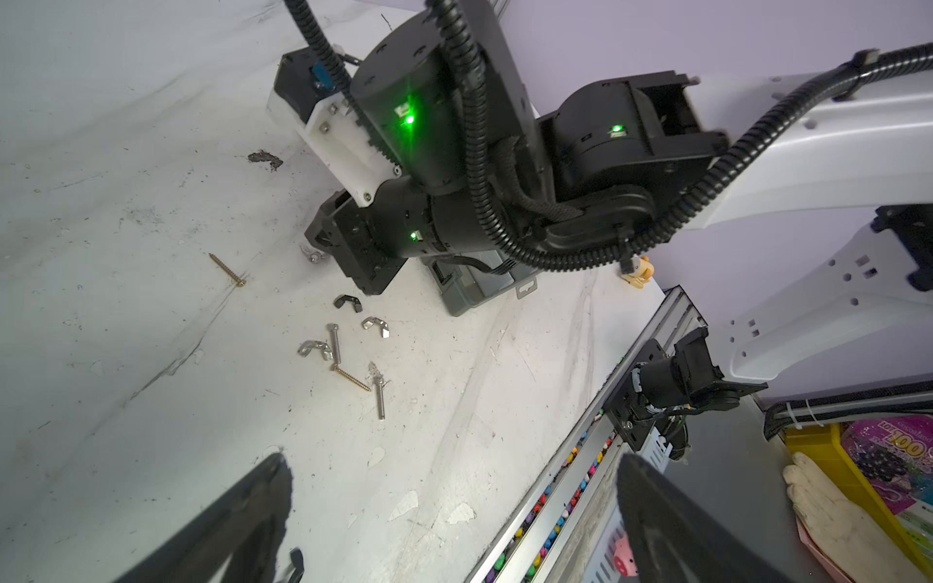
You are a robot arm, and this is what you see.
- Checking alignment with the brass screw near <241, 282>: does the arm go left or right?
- left
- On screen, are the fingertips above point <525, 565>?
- yes
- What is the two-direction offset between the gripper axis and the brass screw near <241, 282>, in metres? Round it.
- left by 0.19 m and down by 0.04 m
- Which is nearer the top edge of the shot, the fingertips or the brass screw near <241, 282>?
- the brass screw near <241, 282>
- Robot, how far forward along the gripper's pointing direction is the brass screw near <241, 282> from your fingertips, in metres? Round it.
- about 0.21 m
